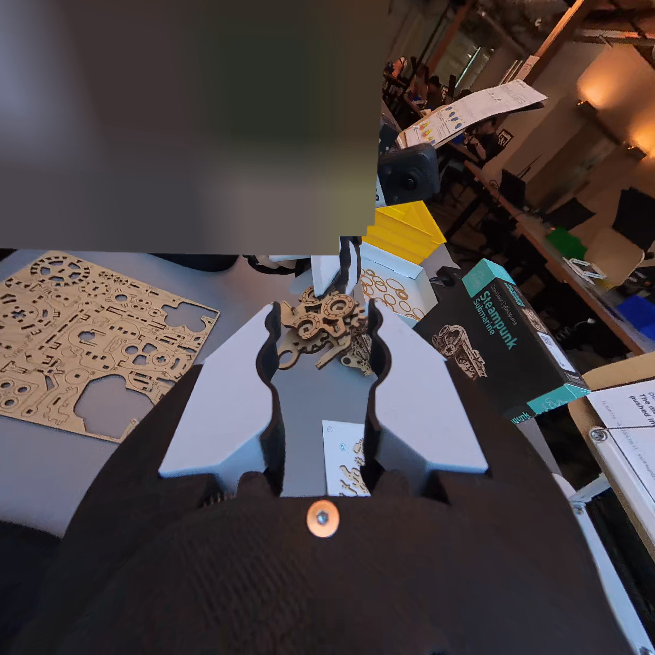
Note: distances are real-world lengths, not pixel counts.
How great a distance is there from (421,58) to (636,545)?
22.562ft

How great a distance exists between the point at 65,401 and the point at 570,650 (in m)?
0.302

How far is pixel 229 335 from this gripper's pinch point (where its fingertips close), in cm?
20.7

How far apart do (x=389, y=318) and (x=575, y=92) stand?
7.015 metres

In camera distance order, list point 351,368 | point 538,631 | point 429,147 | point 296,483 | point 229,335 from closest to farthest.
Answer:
point 538,631 → point 429,147 → point 296,483 → point 229,335 → point 351,368

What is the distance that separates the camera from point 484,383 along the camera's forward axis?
12.36 inches

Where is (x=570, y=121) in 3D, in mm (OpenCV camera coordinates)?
(4129, -3498, 4668)

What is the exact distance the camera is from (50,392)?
0.218m

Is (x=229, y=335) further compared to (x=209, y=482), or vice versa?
(x=229, y=335)

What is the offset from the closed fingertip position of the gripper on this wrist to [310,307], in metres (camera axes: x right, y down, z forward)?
(-0.009, 0.000, 0.020)

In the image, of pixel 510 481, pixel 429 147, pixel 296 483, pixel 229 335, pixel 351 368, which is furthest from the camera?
pixel 351 368

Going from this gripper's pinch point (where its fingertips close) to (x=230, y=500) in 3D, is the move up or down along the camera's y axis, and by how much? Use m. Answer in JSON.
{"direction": "down", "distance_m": 0.046}

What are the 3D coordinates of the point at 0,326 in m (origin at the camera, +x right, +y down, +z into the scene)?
(-0.275, -0.001, 0.231)

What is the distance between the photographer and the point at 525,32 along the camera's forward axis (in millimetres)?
4486

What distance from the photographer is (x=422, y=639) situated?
0.038m

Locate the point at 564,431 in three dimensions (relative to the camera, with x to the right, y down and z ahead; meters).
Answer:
(1.539, 0.676, 1.788)

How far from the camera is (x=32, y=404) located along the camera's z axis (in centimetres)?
20.9

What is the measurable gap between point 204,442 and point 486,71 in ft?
24.000

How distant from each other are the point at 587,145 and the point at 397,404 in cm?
730.2

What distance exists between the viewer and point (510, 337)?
30.0 cm

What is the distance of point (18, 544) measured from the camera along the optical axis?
0.515ft

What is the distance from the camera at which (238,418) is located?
0.242 feet

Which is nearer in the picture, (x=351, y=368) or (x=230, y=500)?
(x=230, y=500)

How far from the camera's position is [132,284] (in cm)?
30.9

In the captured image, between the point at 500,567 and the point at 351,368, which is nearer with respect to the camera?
the point at 500,567

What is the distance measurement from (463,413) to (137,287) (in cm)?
35.0

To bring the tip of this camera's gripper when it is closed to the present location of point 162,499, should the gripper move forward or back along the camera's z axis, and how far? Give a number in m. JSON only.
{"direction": "back", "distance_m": 0.097}
